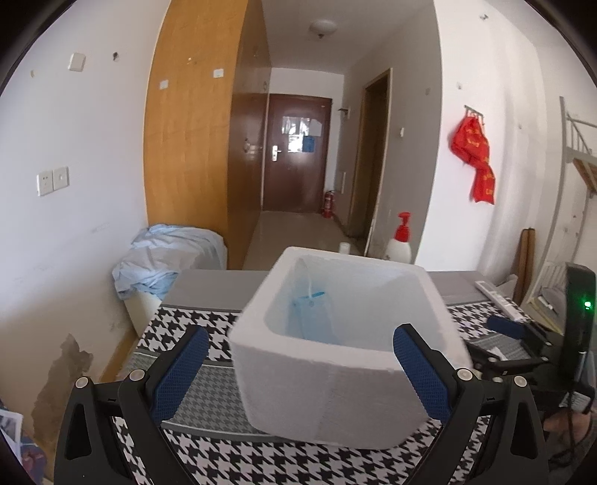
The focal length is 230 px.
(1) How far into the scene is the blue-tinted bag located at (x=312, y=317), counting from the camera (cm)?
Solution: 27.6
(2) Do you think the surface at (x=172, y=346) or the foam box located at (x=336, y=396) is closer to the camera?
Solution: foam box located at (x=336, y=396)
(3) Of the table located at (x=209, y=317) and the surface at (x=434, y=257), which one is farther from the camera?
Solution: surface at (x=434, y=257)
(4) whether the surface at (x=243, y=247) is farther from the viewer than the surface at (x=299, y=175)
Solution: No.
